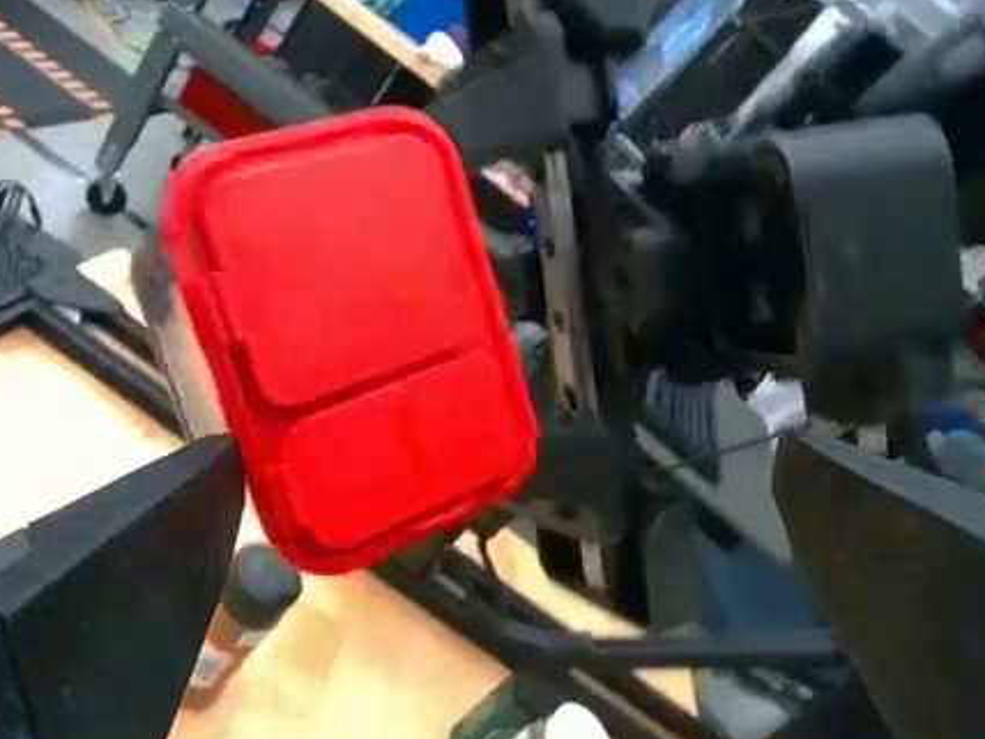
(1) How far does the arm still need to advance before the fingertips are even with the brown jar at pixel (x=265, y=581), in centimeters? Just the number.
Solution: 24.6
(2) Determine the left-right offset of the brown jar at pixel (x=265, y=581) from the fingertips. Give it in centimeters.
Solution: left: 10.3
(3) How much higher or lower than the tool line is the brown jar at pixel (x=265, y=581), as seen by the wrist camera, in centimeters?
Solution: down: 20.9
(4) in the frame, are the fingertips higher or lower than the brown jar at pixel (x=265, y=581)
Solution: higher
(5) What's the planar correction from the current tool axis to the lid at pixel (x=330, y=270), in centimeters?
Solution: left: 2.5; up: 2.8
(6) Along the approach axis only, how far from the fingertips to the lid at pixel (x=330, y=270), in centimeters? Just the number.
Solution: 1.1
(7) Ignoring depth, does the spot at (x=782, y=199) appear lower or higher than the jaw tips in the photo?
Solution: higher
